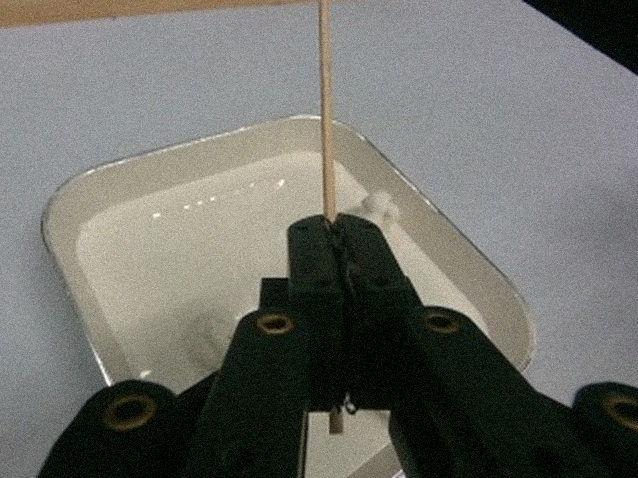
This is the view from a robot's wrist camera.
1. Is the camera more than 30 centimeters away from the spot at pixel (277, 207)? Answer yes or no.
no
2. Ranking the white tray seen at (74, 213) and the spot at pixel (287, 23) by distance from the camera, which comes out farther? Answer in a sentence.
The spot at pixel (287, 23) is deeper.
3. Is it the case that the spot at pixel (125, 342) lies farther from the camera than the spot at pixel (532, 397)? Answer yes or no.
yes
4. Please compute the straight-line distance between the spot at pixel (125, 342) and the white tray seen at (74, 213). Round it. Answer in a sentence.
It's about 6 centimeters.
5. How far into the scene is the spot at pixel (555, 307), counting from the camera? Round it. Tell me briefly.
Close to 21 centimeters.
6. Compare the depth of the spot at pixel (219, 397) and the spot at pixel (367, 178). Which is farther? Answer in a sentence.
The spot at pixel (367, 178) lies farther out.
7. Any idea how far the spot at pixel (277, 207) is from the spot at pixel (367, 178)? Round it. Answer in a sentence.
I'd say 5 centimeters.
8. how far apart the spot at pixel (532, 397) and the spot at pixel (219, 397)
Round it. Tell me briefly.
roughly 4 centimeters
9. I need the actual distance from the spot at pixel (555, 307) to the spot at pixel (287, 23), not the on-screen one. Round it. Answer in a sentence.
My estimate is 25 centimeters.
